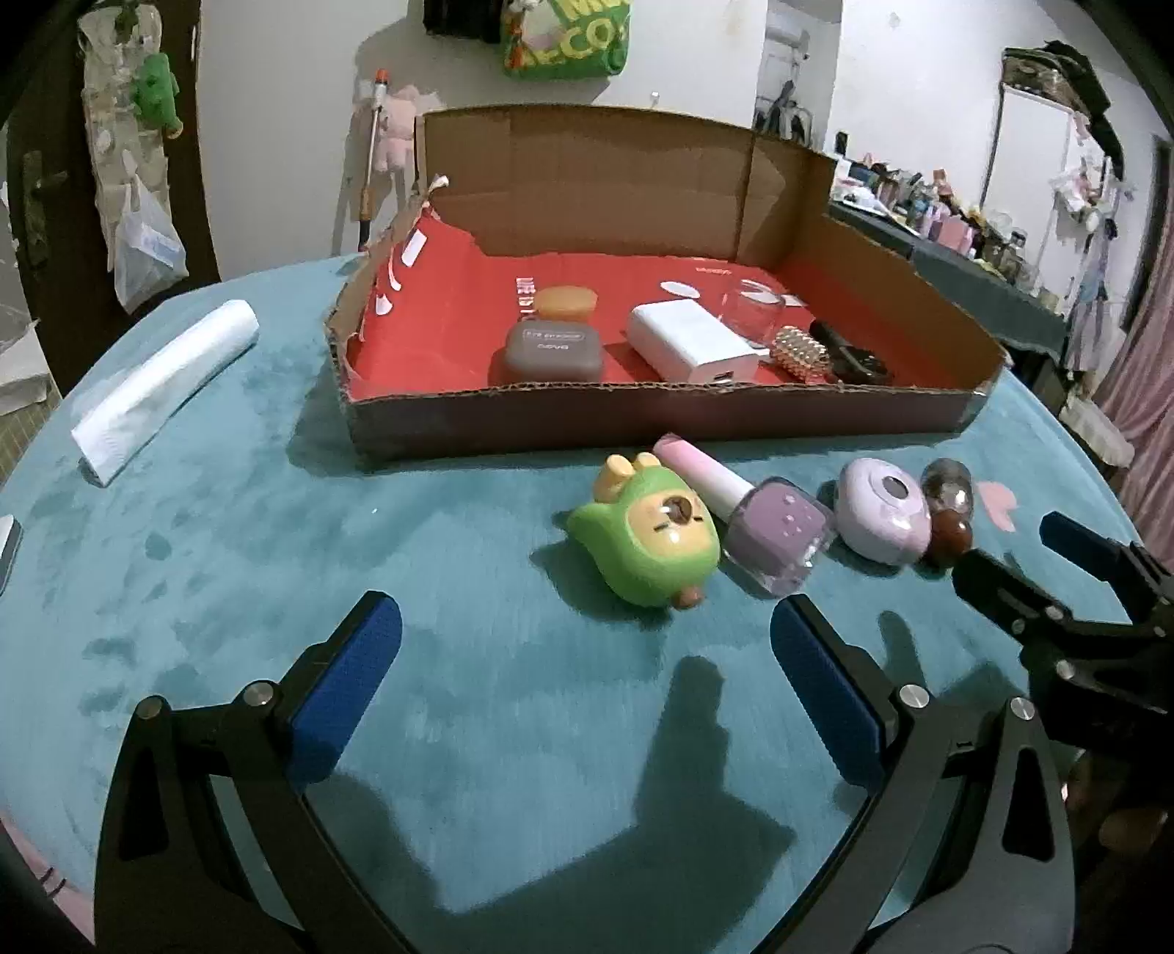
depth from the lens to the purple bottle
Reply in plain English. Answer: It's 0.143 m away.
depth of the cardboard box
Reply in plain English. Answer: It's 0.313 m away.
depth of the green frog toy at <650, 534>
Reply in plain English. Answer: It's 0.123 m away.
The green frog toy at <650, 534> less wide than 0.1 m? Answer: yes
